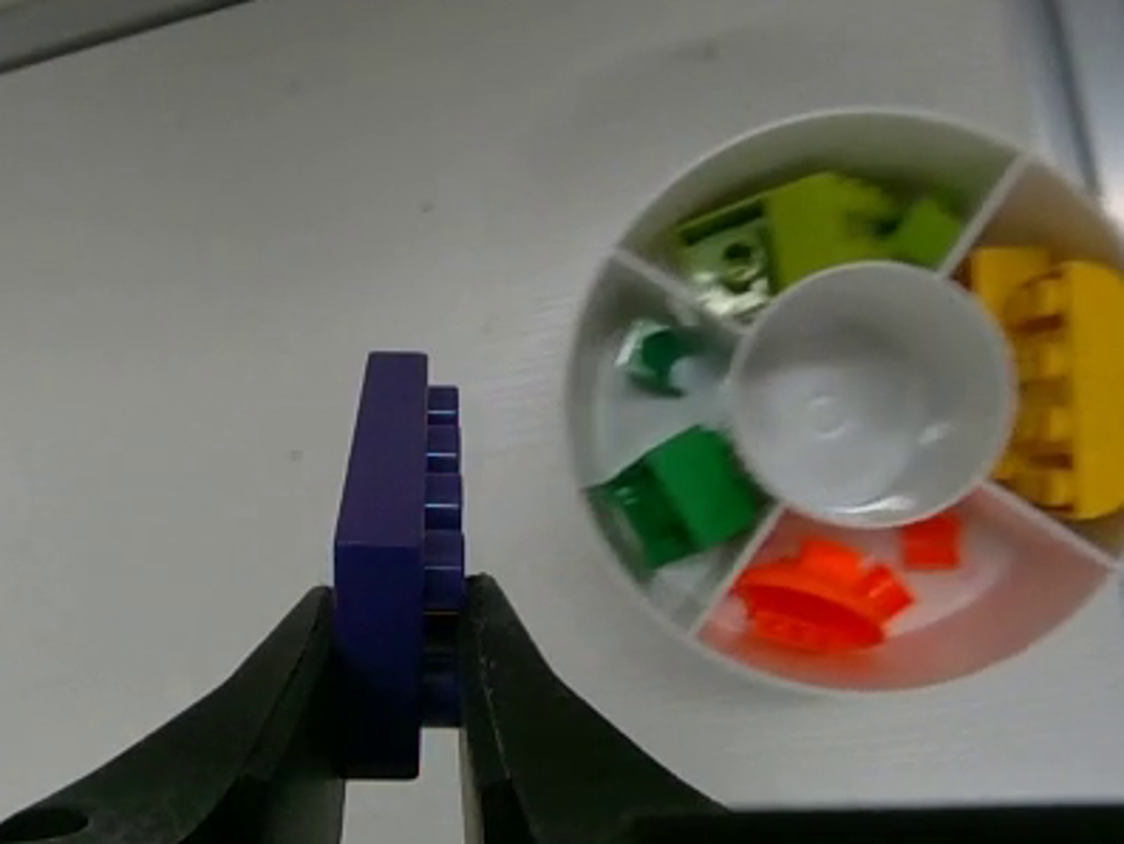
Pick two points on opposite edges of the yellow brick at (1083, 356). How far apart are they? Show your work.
Physical size ≈ 6.2 cm
Opposite edges: (1077, 261), (1093, 515)
Apparent size = √((1093 − 1077)² + (515 − 261)²) = 255 px
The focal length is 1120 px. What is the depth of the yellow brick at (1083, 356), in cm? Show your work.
Depth = focal length × physical size ÷ apparent size = 1120 × 6.2 ÷ 255 = 27.2 cm
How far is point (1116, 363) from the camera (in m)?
0.271
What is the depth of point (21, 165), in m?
0.442
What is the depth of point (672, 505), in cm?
31.2
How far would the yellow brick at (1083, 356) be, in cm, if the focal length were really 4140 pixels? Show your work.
Depth = focal length × physical size ÷ apparent size = 4140 × 6.2 ÷ 255 = 100.7 cm
